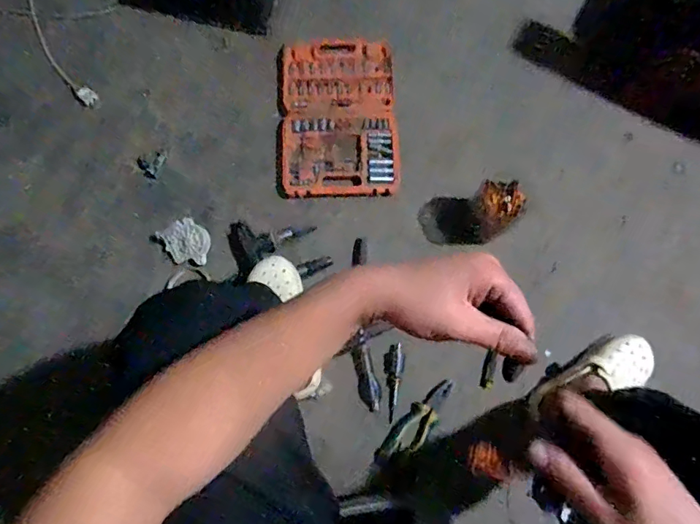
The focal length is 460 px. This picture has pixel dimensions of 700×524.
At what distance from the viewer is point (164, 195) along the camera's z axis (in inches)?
40.10

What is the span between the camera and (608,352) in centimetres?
83.5

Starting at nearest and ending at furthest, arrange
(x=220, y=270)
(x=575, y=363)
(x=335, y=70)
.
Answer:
1. (x=575, y=363)
2. (x=220, y=270)
3. (x=335, y=70)

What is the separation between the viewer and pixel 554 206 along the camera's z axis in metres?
0.95

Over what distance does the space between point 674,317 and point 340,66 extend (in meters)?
0.90

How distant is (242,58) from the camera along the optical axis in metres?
1.04

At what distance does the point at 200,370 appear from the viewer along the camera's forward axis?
0.30m

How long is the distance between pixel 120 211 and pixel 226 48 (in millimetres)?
440

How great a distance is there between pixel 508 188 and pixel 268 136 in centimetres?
52.0

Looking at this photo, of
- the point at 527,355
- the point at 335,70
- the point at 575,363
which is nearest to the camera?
the point at 527,355

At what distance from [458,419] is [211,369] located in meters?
0.66

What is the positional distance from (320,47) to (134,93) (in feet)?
1.43

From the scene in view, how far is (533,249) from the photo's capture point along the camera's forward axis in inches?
38.07

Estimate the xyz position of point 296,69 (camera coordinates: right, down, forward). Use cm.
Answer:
(-12.2, -43.6, 103.7)

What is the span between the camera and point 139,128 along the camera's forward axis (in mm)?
1033

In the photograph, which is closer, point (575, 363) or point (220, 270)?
point (575, 363)

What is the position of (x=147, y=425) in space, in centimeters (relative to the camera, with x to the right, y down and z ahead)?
(-12.7, 10.3, 28.8)

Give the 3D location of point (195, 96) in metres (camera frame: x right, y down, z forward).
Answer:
(-0.353, -0.378, 1.046)

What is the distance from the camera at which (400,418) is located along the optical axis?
2.841 feet

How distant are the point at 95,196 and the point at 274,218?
0.42m

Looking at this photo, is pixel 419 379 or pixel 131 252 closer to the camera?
pixel 419 379

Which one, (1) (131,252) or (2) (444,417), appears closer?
(2) (444,417)

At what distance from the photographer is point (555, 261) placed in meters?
0.95
